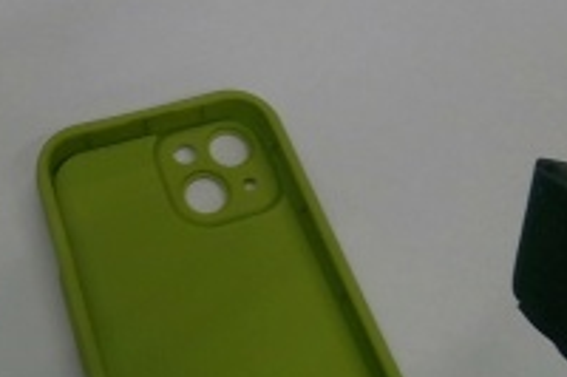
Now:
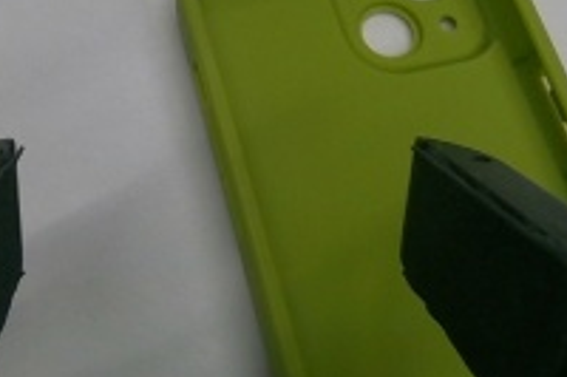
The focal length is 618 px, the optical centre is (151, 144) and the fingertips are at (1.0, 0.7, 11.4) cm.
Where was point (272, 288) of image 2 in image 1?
out of view
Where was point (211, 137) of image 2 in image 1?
[61, 284]
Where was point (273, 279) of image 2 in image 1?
out of view
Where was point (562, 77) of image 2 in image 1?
[326, 228]
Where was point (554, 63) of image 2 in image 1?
[320, 217]
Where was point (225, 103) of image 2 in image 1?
[71, 264]
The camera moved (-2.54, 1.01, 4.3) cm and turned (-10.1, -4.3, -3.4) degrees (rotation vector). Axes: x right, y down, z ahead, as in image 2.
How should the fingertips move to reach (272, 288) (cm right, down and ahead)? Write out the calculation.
In image 1: out of view, so can't triangulate
Depth by eye ≈ 11.9 cm
Right of the camera = (x - centre x) × depth / focal length = (272 - 151) × 11.9 / 618 = 2.3 cm
Down from the camera = (y - centre y) × depth / focal length = (288 - 144) × 11.9 / 618 = 2.8 cm
From the fingertips = (right, down, depth) - fingertips = (2.3, 2.8, 11.9) - (1.0, 0.7, 11.4) = (1.3, 2.1, 0.5) cm
Would the fingertips close on that exact spot? no
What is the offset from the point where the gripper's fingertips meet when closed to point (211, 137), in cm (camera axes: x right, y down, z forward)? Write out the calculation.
In image 1: (61, 284)
Lens distortion: small
Corrected for the turn = (61, 284) rotated by (10.1, 4.3, 3.4) degrees = (105, 168)
Shift in x = 105 - 211 = -106 px
Pixels from centre = 105 - 151 = -46 px
Depth = (focal length × move right - pixels from centre × move ahead) / shift = (618 × (-2.54) - (-46) × 4.3) / (-106) = (-1569.72 - (-197.8)) / (-106) = -1371.92 / (-106) = 12.9 cm
Right of the camera = (x - centre x) × depth / focal length = (211 - 151) × 12.9 / 618 = 1.3 cm
Down from the camera = (y - centre y) × depth / focal length = (137 - 144) × 12.9 / 618 = -0.1 cm
From the fingertips = (right, down, depth) - fingertips = (1.3, -0.1, 12.9) - (1.0, 0.7, 11.4) = (0.3, -0.8, 1.5) cm
Would the fingertips close on that exact spot? no
